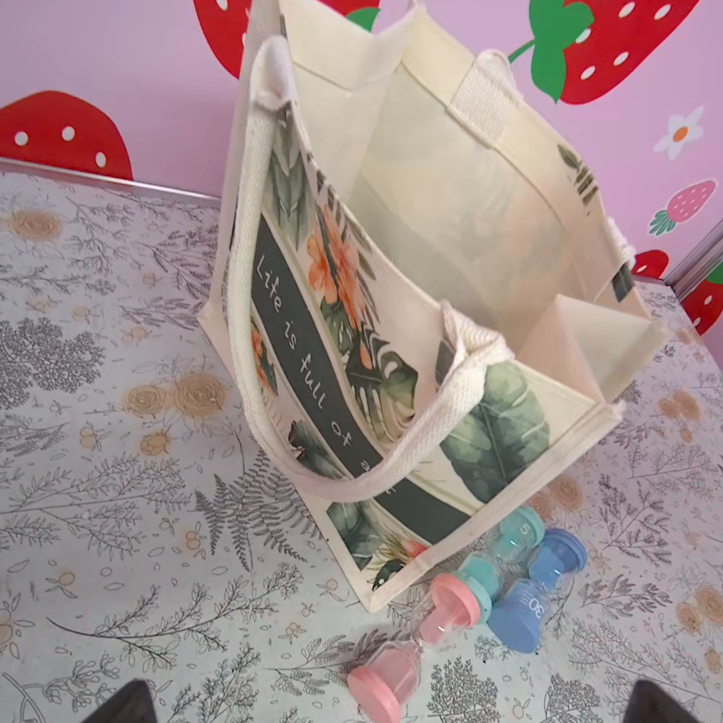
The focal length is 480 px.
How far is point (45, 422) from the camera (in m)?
0.356
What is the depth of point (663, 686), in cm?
41.3
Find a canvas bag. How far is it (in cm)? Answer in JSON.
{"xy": [435, 332], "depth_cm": 19.9}
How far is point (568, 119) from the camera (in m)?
0.577
